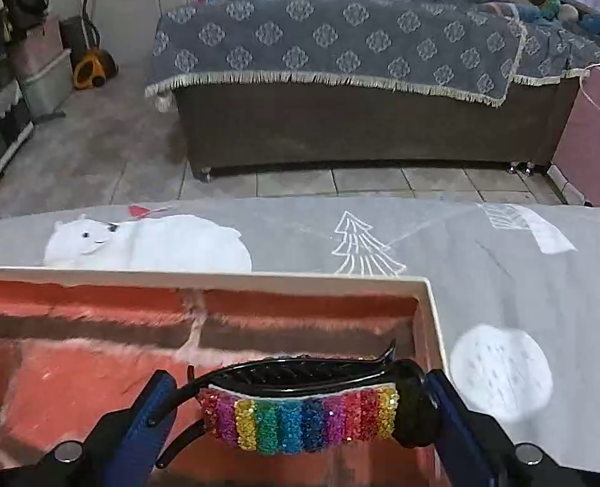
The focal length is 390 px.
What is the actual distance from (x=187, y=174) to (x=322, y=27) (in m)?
0.838

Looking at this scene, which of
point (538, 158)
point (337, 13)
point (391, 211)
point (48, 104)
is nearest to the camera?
point (391, 211)

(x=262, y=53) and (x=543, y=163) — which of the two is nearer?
(x=262, y=53)

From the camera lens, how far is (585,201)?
134.6 centimetres

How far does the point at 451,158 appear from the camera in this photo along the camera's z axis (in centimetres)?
153.0

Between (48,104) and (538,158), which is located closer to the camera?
(538,158)

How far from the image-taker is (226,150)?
144.2 centimetres

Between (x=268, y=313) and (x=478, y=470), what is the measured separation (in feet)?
0.488

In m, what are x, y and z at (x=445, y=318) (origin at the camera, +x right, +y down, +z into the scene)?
(0.081, 0.040, 0.201)

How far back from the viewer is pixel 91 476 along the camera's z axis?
0.058 metres

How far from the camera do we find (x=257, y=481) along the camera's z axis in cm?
14.5

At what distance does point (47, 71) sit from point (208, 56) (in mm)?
1825

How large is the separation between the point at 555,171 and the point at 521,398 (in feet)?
5.957

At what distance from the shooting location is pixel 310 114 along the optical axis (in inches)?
52.84

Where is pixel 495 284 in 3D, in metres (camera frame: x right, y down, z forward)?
(0.121, 0.023, 0.216)

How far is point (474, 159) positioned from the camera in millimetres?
1537

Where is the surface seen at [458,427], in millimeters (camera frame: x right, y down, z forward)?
(37, 42, 76)

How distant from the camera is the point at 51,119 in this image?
84.49 inches

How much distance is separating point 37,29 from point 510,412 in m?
2.911

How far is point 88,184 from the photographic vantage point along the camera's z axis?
5.210 ft

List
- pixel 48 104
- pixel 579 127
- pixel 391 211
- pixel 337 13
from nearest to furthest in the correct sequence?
pixel 391 211
pixel 337 13
pixel 579 127
pixel 48 104

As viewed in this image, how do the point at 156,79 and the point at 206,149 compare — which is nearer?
the point at 156,79

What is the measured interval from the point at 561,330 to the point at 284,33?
1.192 meters
